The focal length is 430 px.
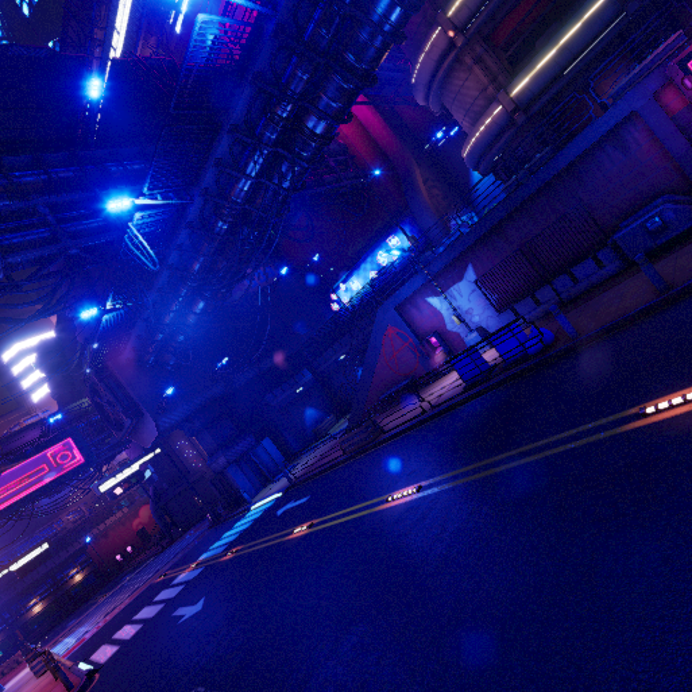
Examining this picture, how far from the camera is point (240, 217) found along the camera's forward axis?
18.8 m

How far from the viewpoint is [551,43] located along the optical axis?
61.2 ft

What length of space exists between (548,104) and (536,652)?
22645mm

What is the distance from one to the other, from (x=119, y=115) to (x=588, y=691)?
25.3 metres

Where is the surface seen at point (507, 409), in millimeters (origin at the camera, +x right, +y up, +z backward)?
(4124, -1636, -10939)

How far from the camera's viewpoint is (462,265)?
1940 cm

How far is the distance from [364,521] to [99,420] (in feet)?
141

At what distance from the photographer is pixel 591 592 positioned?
4.27 m

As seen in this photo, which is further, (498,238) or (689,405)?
(498,238)

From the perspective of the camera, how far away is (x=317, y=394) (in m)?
36.5

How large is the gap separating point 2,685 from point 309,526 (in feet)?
101

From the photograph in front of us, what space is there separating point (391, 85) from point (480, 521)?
100ft

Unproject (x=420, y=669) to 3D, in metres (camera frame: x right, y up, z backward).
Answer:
(0.86, -3.76, -4.88)

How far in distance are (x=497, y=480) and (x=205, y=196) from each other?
14998mm

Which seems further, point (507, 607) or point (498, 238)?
point (498, 238)

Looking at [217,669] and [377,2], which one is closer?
[217,669]

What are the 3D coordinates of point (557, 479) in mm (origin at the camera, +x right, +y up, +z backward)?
(3234, -2051, -6523)

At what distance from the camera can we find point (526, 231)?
56.7 ft

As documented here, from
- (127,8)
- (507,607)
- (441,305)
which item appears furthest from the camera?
(127,8)

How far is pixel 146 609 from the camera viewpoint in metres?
20.1

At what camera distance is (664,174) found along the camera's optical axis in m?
14.2

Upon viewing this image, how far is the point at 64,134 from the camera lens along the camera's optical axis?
63.8 ft

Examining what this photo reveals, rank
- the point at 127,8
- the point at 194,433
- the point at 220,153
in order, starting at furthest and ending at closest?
1. the point at 127,8
2. the point at 194,433
3. the point at 220,153
